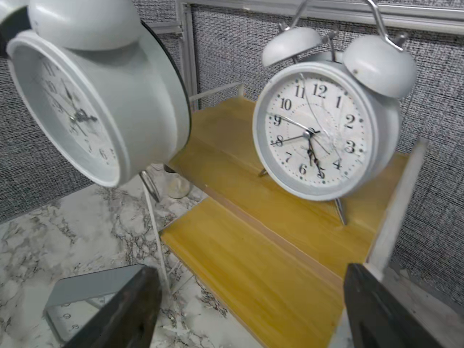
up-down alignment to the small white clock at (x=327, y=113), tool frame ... Up: 3.1 centimeters.
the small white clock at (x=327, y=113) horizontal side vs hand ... Right.
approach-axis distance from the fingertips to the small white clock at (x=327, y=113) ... 9.5 centimeters.
